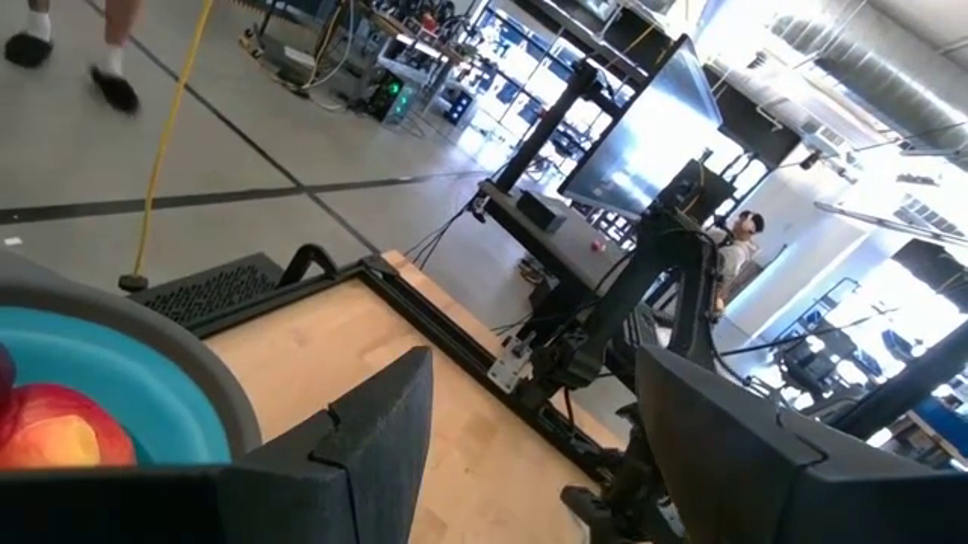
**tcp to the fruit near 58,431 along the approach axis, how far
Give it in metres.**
Close to 0.08 metres.

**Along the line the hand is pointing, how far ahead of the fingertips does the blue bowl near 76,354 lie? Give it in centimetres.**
13 centimetres in the pointing direction.

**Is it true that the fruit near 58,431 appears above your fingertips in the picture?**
No.

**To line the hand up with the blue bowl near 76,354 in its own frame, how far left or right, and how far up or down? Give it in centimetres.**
You'd move 23 centimetres to the left and 7 centimetres down.

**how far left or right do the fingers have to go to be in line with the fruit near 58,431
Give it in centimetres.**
Just about 20 centimetres to the left.

